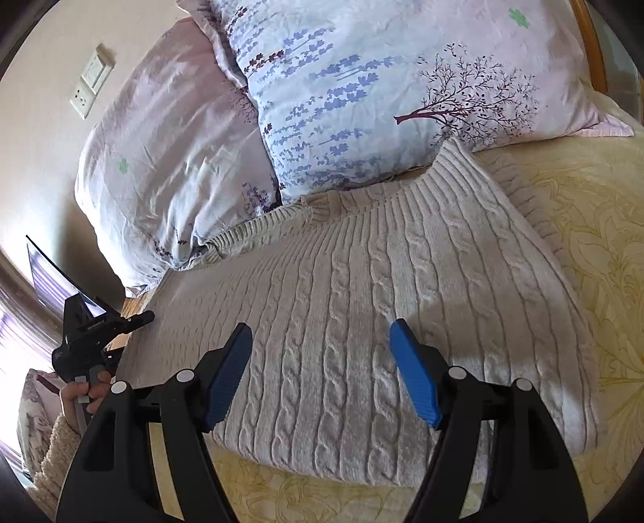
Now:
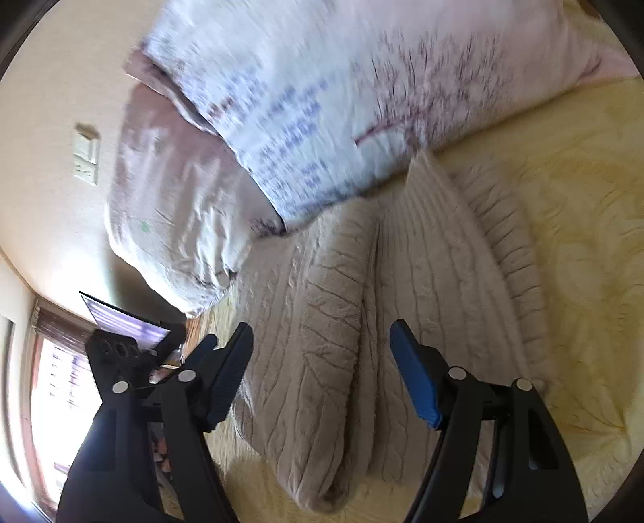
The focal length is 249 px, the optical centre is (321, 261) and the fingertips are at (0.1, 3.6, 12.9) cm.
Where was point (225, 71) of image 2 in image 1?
[290, 26]
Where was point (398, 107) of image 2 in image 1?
[445, 101]
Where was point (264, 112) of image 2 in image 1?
[318, 68]
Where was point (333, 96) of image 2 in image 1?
[392, 74]
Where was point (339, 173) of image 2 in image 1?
[370, 146]
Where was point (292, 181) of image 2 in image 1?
[315, 144]
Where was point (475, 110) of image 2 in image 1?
[504, 124]
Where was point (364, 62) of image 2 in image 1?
[429, 58]
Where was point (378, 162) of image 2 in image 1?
[410, 145]
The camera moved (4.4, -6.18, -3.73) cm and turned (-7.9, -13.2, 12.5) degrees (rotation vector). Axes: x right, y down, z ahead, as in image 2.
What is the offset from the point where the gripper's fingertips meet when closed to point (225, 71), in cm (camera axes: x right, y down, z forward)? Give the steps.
Match in image 1: (290, 26)
Lens distortion: too large to triangulate
Depth ≈ 17.4 cm
Right of the camera ≈ -9.2 cm
Down from the camera ≈ -18.3 cm
Offset = (right, down, depth) - fingertips = (-9.2, -18.3, 17.4) - (0.1, 3.6, 12.9) = (-9.3, -21.9, 4.5) cm
Between the fingers? no
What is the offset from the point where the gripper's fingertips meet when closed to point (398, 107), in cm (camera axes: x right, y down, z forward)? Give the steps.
Match in image 1: (445, 101)
Lens distortion: too large to triangulate
Depth ≈ 14.7 cm
Right of the camera ≈ 5.5 cm
Down from the camera ≈ -11.0 cm
Offset = (right, down, depth) - fingertips = (5.5, -11.0, 14.7) - (0.1, 3.6, 12.9) = (5.4, -14.6, 1.8) cm
Between the fingers? no
